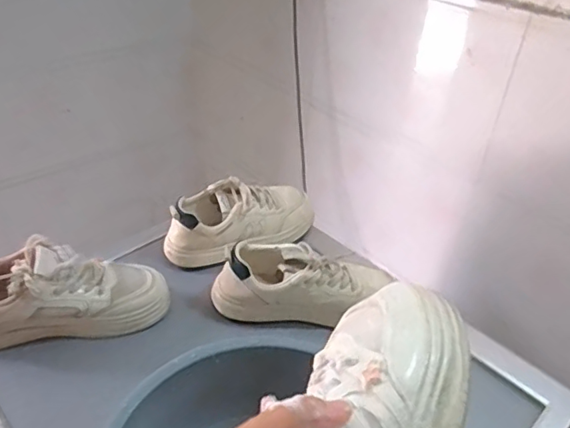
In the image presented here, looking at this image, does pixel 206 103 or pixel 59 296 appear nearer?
pixel 59 296

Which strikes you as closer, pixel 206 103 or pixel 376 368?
pixel 376 368

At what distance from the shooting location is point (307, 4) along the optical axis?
1.151m

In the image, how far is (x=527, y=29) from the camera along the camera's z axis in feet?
2.694

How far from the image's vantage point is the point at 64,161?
1.507 meters

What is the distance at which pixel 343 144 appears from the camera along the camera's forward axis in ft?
4.092

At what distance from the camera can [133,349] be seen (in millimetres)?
648

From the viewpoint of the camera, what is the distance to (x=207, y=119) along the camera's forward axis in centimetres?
168.8

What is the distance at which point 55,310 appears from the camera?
61.7cm

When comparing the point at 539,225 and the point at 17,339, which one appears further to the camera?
the point at 539,225

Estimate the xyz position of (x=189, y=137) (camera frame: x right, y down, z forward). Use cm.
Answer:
(-30.8, -24.9, 168.6)

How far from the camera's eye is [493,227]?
0.989 metres

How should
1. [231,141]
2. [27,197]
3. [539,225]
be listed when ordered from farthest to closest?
[231,141]
[27,197]
[539,225]

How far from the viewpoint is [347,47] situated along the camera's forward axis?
44.18 inches

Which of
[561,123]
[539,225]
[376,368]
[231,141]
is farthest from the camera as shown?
[231,141]

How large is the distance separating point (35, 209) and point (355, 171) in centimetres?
97.5

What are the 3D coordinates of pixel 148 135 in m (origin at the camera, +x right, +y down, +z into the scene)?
(-0.427, -0.245, 1.622)

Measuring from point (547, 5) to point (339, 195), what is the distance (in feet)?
2.061

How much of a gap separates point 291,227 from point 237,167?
37.86 inches

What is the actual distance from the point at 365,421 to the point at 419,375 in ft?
0.144

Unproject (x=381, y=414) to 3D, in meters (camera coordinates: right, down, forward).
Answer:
(0.053, 0.111, 0.306)

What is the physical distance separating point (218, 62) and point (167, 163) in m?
0.363

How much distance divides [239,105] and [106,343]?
1.166m
